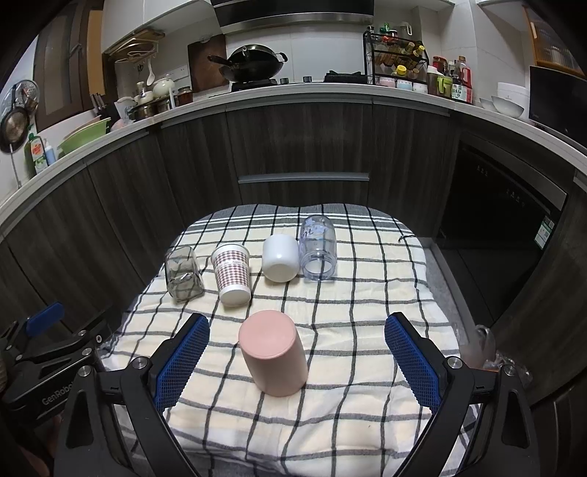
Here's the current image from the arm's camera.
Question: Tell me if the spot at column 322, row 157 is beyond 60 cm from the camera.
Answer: Yes

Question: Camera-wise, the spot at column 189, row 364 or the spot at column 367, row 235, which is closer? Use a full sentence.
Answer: Measured from the camera, the closer of the spot at column 189, row 364 and the spot at column 367, row 235 is the spot at column 189, row 364.

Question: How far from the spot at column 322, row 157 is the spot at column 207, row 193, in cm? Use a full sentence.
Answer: The distance of the spot at column 207, row 193 from the spot at column 322, row 157 is about 57.6 cm.

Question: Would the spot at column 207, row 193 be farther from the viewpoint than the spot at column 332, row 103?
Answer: Yes

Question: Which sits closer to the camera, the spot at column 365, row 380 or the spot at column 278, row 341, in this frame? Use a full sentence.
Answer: When the spot at column 365, row 380 and the spot at column 278, row 341 are compared by distance to the camera, the closer is the spot at column 278, row 341.

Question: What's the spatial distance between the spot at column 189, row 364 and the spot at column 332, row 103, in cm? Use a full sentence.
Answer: The Euclidean distance from the spot at column 189, row 364 to the spot at column 332, row 103 measures 90.9 cm.

